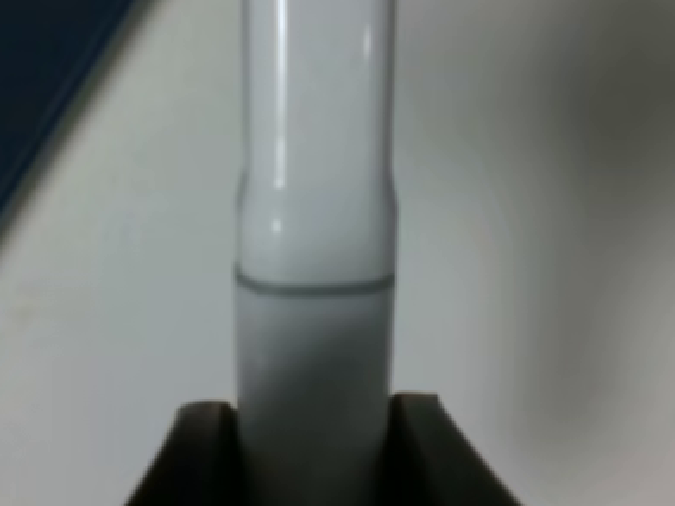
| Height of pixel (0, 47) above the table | 17 millimeters |
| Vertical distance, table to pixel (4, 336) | 0 millimeters |
